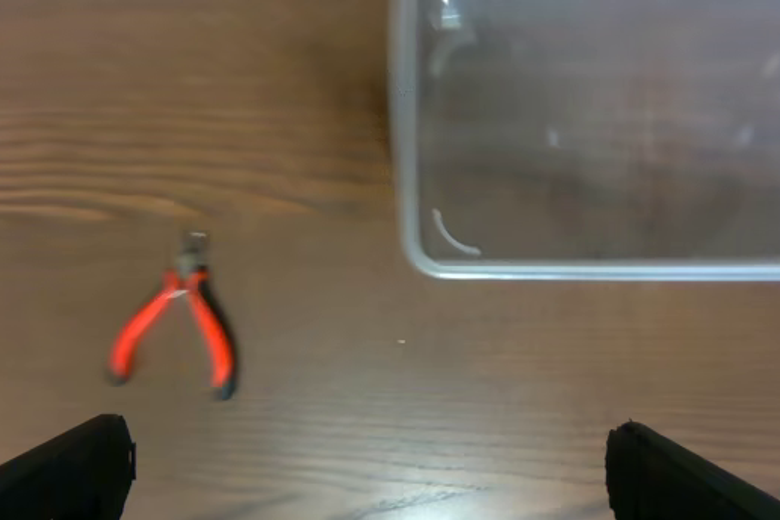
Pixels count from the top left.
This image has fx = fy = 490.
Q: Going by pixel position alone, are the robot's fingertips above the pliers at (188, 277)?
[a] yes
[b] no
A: [b]
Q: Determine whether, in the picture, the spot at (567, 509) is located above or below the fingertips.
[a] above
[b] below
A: [b]
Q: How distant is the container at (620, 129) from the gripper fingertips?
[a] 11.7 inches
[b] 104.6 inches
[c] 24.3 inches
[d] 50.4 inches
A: [a]
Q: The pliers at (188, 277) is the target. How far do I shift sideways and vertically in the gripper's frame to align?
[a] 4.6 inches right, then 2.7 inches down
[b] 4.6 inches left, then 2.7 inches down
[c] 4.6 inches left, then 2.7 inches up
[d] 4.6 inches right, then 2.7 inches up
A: [b]
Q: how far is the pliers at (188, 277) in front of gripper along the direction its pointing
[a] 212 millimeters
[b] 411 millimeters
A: [a]
